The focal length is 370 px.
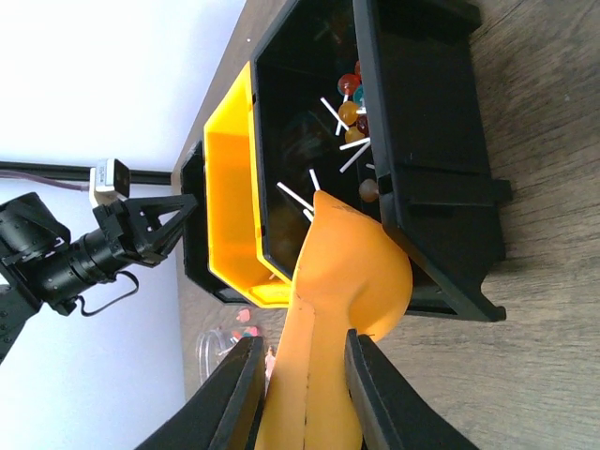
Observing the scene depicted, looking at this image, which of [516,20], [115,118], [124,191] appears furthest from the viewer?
[115,118]

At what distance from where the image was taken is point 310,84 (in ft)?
0.828

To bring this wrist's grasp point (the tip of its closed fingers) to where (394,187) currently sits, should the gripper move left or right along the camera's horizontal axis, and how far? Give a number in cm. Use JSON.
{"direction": "right", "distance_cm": 3.5}

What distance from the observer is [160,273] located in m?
0.920

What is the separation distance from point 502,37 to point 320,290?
156 mm

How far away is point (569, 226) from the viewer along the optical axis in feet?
0.497

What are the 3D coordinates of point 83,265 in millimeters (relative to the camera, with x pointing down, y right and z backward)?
(46, -244, -412)

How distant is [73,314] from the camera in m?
0.806

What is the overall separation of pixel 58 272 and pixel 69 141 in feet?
1.642

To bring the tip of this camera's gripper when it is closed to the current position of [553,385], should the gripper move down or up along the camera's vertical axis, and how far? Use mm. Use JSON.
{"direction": "down", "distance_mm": 35}

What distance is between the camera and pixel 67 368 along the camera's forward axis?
771 mm

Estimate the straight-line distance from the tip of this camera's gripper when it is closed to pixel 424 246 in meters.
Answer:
0.067

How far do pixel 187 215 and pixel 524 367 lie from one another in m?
0.356

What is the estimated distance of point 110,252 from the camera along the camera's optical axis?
412 mm

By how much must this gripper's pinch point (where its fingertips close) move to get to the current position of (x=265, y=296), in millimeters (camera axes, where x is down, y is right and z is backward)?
(24, -28, -201)

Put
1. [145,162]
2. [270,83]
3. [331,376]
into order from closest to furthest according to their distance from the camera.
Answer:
[331,376] → [270,83] → [145,162]

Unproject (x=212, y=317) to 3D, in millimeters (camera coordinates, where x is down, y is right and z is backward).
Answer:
(156, -145, -616)

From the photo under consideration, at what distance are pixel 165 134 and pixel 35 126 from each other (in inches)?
9.66

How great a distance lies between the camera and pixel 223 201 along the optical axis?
0.324 metres

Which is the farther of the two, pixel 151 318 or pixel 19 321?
pixel 151 318

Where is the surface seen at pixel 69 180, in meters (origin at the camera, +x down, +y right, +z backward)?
(-0.108, -0.555, -0.881)

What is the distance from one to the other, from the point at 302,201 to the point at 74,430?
2.685 ft

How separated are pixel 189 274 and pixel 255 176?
229 mm

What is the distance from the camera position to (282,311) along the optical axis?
1.272 ft

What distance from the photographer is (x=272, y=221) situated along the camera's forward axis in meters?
0.220

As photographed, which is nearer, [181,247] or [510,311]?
[510,311]

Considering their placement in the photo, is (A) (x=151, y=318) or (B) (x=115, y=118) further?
(A) (x=151, y=318)
